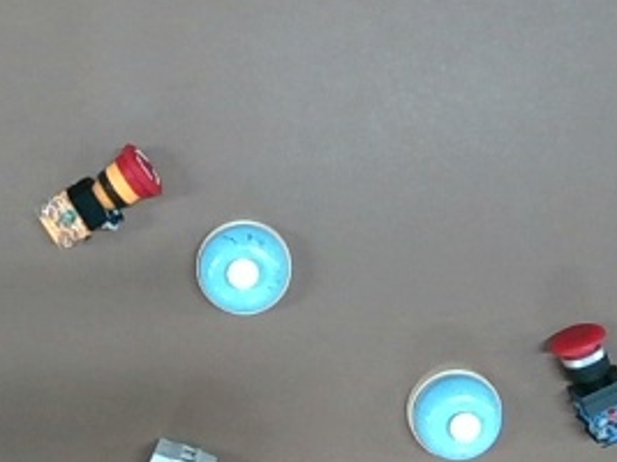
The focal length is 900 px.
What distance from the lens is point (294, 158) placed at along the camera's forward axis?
60.4 cm

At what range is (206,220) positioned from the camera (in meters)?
0.606

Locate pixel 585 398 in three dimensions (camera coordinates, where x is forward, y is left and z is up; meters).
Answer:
(0.597, -0.185, -0.113)

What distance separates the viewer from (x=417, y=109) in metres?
0.604

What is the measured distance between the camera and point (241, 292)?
0.579 metres

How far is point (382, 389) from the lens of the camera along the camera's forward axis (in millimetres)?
619

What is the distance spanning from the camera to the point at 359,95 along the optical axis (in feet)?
1.974

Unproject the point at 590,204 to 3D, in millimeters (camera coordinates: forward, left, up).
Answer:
(612, -191, 17)

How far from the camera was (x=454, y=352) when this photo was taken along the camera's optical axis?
24.34 inches

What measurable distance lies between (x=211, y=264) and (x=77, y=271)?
0.097 meters

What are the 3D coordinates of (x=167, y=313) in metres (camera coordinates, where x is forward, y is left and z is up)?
(0.610, 0.097, -0.057)

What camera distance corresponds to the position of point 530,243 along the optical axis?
2.012 feet

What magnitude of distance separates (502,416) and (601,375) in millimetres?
73

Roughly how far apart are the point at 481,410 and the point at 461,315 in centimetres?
6.6

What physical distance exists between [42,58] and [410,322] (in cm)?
30.4

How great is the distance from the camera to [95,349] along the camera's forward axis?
2.001ft

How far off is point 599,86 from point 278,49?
21.6cm

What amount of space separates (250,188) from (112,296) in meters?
0.120
